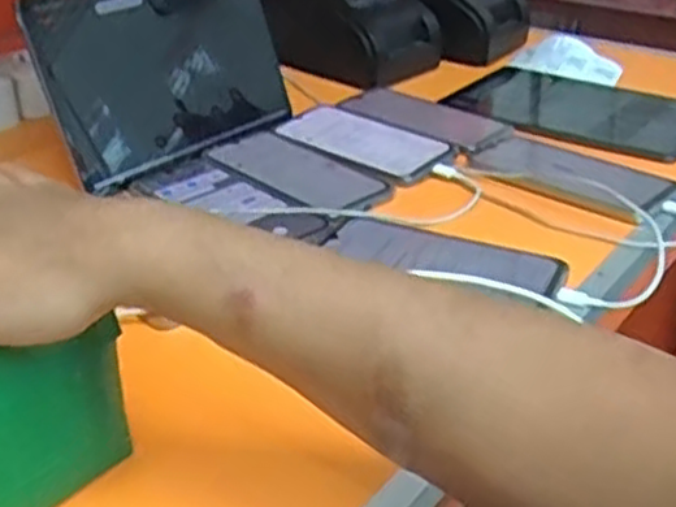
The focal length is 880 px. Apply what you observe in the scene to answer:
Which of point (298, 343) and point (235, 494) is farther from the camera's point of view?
point (235, 494)

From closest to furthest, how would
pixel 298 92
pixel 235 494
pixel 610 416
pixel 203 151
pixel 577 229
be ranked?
pixel 610 416 → pixel 235 494 → pixel 577 229 → pixel 203 151 → pixel 298 92

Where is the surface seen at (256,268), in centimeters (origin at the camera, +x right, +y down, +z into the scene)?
(-3.1, 0.6, 33.6)

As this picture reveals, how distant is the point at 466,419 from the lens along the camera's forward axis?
32.9 centimetres

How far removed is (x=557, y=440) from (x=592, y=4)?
198.2 cm

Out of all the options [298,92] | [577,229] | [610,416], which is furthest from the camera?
[298,92]

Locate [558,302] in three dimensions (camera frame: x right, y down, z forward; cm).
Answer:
(14.4, 3.2, 57.6)

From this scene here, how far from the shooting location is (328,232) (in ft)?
2.177

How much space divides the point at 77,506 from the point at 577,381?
259 mm

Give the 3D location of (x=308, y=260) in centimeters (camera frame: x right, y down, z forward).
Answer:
(-1.1, 0.3, 33.8)

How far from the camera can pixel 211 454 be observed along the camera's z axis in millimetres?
463

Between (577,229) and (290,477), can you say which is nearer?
(290,477)

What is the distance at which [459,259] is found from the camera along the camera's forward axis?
2.107 ft

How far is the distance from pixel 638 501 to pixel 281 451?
202 millimetres

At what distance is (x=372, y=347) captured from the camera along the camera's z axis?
13.02 inches

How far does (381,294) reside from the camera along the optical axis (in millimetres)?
332

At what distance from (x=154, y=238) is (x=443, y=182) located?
0.430 meters

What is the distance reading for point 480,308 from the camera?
33.4 centimetres

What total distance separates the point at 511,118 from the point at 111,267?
80.3 centimetres

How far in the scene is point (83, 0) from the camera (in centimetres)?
70.3

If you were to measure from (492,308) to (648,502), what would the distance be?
0.288 ft

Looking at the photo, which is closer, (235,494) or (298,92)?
(235,494)

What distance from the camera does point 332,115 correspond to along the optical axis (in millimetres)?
835
